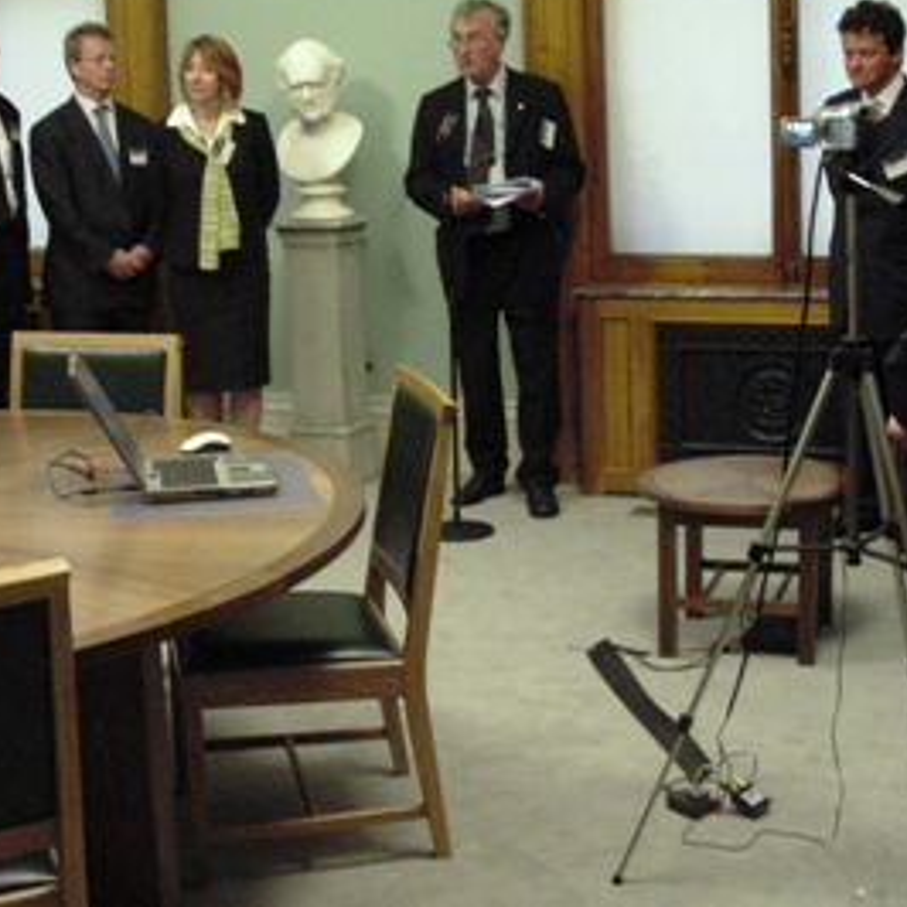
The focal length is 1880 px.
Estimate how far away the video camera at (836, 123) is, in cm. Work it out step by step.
Opposite edges: (779, 135), (881, 117)
Real size ≈ 18.1 cm
Size in the image = √((881 − 779)² + (135 − 117)²) = 104 px
Depth = focal length × real size ÷ size in the image = 1880 × 18.1 ÷ 104 = 327.2 cm
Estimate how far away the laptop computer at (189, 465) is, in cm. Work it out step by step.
Opposite edges: (67, 376), (276, 493)
Real size ≈ 41.3 cm
Size in the image = √((276 − 67)² + (493 − 376)²) = 240 px
Depth = focal length × real size ÷ size in the image = 1880 × 41.3 ÷ 240 = 323.5 cm
